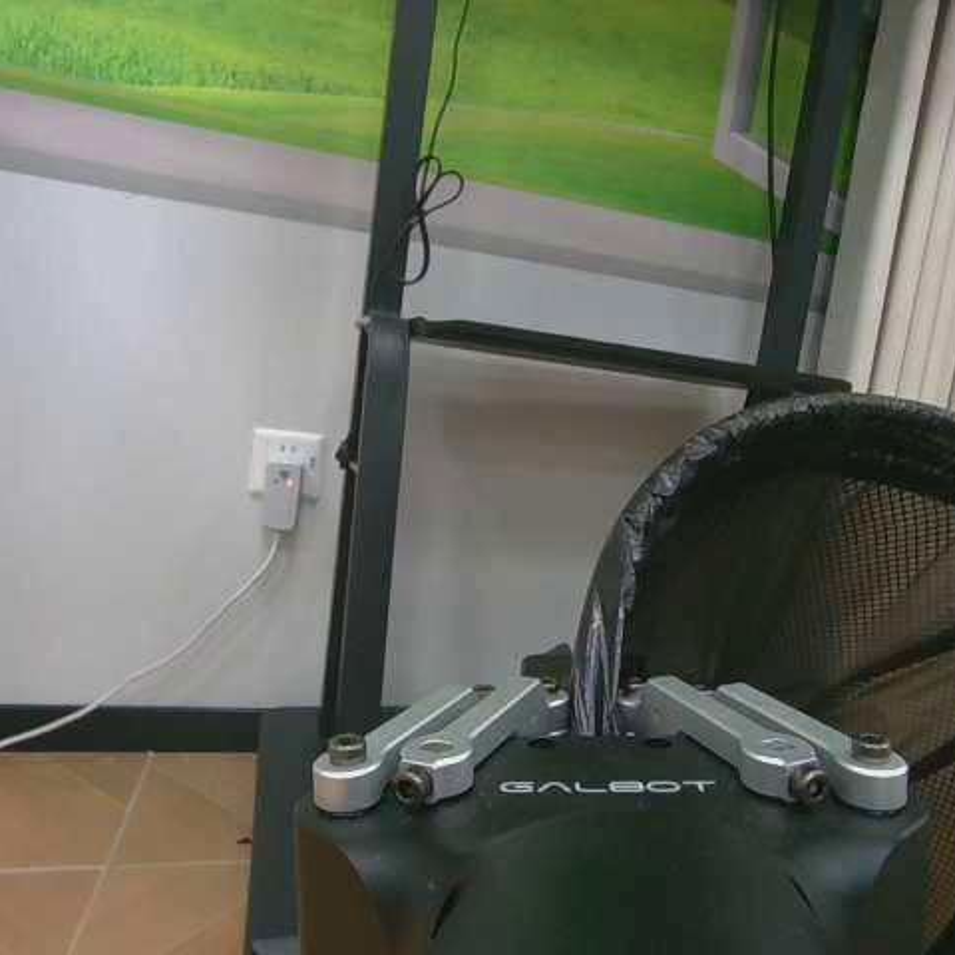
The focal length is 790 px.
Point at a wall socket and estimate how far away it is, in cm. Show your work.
Pixel: (275, 446)
Edge pixels: (249, 460), (323, 465)
Size in pixels = sqrt((323 - 249)^2 + (465 - 460)^2) = 74 px
Physical size: about 8.9 cm
Depth = focal length * physical size / size in pixels = 790 * 8.9 / 74 = 95.0 cm
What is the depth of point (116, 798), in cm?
90.9
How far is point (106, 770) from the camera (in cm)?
95.8
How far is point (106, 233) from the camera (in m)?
0.900
